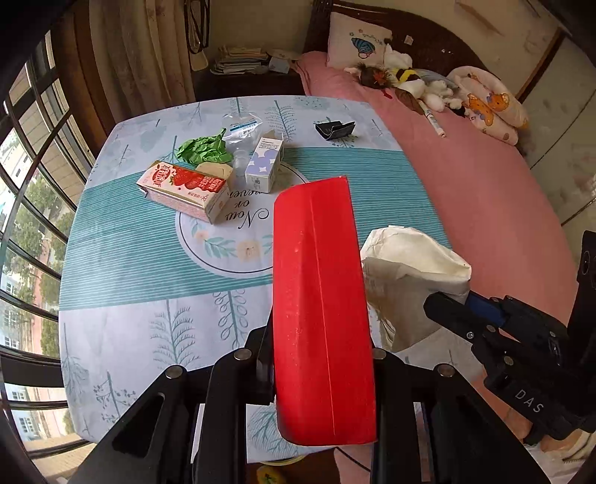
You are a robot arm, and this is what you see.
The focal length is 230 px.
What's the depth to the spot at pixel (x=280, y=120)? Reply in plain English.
The depth is 39.5 cm.

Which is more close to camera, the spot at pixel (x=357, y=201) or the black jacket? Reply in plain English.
This photo doesn't show any black jacket.

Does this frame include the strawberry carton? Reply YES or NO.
YES

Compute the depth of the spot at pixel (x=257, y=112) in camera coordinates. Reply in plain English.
Around 39.7 cm.

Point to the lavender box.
(x=264, y=164)

